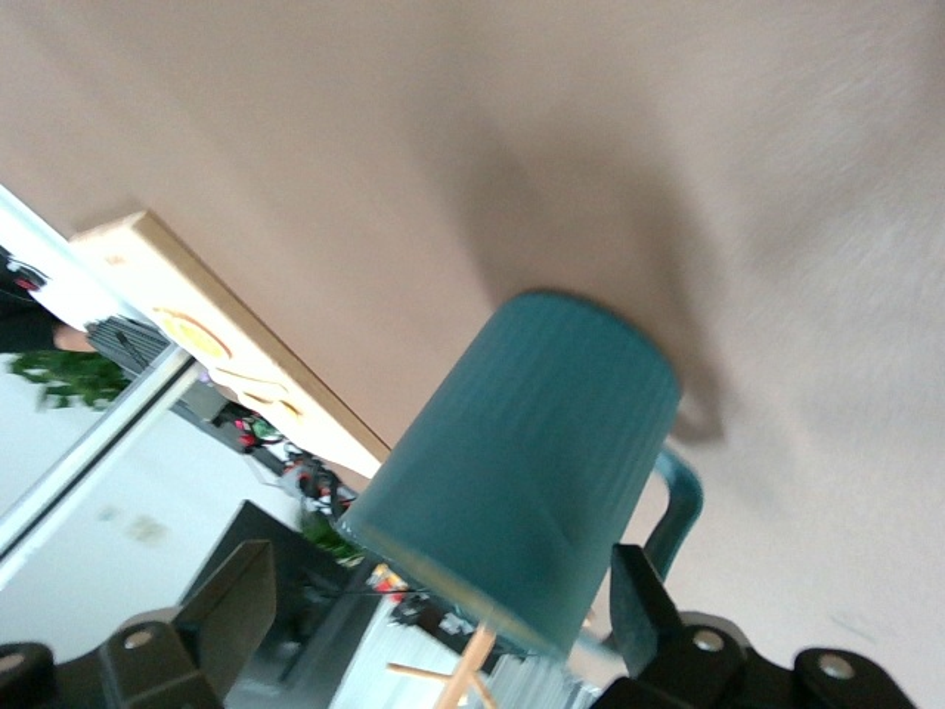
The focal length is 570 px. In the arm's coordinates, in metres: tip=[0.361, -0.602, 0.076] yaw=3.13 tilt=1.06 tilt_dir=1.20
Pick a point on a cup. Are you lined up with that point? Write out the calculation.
Cup: pixel (526, 473)
Spot straight below the gripper: (441, 577)
Gap right in the image ≈ 0.008 m
Gap up in the image ≈ 0.022 m
Image right, in the arm's axes = (cos(yaw), sin(yaw)) = (cos(3.13), sin(3.13)) = (-1.000, 0.012)
Image up, in the arm's axes = (-sin(yaw), cos(yaw)) = (-0.012, -1.000)
Move = gap right × image right + gap up × image up = 0.008 × (-1.000, 0.012) + 0.022 × (-0.012, -1.000) = (-0.008, -0.022) m
New position = tip + move = (0.361, -0.602) + (-0.008, -0.022) = (0.353, -0.624) m
Length of the move = √((-0.008)² + (-0.022)²) = 0.023 m
Lined up (within 0.02 m)? 0.023 ≥ 0.02, so no
